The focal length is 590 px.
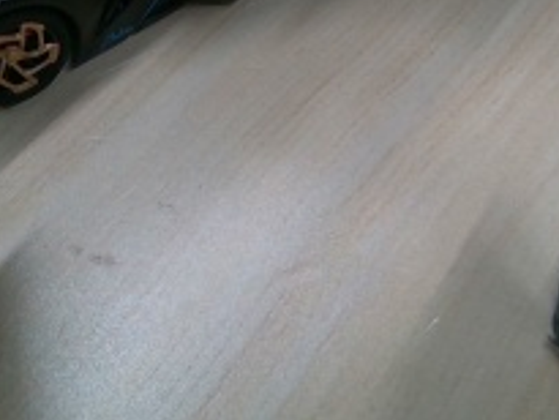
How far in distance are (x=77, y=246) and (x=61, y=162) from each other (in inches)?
0.70

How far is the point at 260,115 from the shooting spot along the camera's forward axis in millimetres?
118

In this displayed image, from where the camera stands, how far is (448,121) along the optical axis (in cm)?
12.2

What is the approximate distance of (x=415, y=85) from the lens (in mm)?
125

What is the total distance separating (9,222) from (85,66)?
0.120 ft

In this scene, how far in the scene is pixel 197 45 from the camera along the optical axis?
0.404 ft

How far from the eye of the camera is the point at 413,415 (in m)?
0.097

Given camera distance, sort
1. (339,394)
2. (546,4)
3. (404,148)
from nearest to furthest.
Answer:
(339,394) < (404,148) < (546,4)

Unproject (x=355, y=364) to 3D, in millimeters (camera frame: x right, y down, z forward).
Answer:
(12, 25, 100)

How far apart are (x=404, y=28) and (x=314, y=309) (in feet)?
0.219

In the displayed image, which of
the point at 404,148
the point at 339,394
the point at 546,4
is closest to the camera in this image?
the point at 339,394

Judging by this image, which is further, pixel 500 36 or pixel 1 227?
pixel 500 36

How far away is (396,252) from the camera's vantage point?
0.358 ft

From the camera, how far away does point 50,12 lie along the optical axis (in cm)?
10.2

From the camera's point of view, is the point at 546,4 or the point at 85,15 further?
the point at 546,4

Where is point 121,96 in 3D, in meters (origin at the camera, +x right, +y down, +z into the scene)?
(-0.032, -0.023, 0.116)

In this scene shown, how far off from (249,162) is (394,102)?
0.108 feet

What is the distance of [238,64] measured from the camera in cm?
12.2

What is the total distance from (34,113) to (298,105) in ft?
0.173

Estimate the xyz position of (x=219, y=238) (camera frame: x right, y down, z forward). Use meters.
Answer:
(-0.011, 0.005, 0.106)

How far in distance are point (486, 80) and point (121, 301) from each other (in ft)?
0.284

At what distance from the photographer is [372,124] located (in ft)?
0.393
